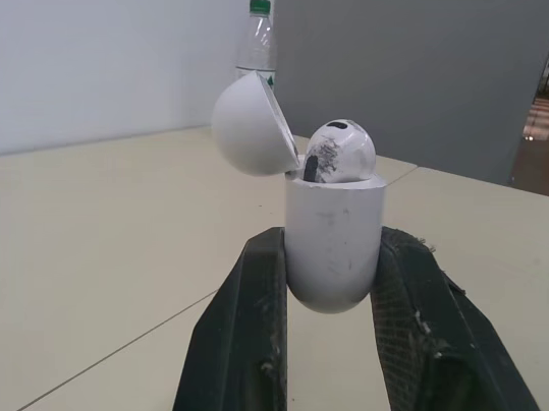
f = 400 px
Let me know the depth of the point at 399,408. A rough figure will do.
7 cm.
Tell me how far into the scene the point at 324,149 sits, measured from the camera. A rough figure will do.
8 cm.
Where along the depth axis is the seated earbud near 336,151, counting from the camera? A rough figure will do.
8 cm.
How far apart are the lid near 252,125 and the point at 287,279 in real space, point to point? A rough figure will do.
3 cm.
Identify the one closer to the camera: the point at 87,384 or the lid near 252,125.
The lid near 252,125.
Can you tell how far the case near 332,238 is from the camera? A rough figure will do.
8 cm.
